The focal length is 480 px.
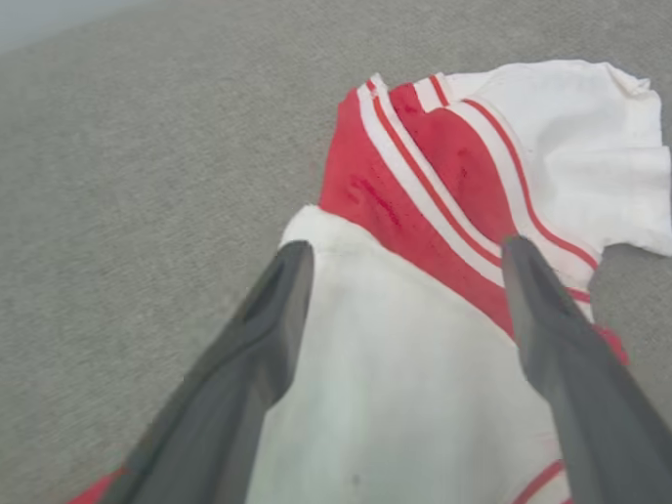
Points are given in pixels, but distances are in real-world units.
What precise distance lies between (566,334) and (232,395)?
0.052m

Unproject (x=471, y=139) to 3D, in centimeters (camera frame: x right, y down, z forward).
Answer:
(5.6, -4.8, 19.4)

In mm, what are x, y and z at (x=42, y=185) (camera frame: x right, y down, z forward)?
(-147, -35, 270)

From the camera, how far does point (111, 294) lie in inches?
9.06

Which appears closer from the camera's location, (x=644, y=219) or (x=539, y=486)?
(x=539, y=486)

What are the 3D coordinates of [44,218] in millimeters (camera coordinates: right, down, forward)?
(-139, -17, 258)

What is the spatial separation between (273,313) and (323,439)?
3.31 inches

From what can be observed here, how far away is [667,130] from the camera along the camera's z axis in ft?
0.755

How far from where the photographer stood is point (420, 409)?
6.20 inches

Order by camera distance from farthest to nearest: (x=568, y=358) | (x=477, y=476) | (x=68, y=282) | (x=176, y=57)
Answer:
(x=176, y=57)
(x=68, y=282)
(x=477, y=476)
(x=568, y=358)

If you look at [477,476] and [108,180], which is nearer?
[477,476]

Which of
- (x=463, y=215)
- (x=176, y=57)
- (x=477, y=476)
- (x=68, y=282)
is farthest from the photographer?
(x=176, y=57)

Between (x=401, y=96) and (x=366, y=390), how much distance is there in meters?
0.158

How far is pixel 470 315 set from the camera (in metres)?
0.166

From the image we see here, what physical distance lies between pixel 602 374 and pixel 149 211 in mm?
226

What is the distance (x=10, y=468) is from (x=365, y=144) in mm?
181

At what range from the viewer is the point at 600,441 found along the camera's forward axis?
60 mm

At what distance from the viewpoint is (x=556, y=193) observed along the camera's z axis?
213mm

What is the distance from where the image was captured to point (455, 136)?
0.644ft

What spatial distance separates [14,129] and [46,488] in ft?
0.659

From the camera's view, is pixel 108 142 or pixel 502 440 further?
pixel 108 142

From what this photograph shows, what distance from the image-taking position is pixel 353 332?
16.4 cm

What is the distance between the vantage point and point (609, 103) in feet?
0.766
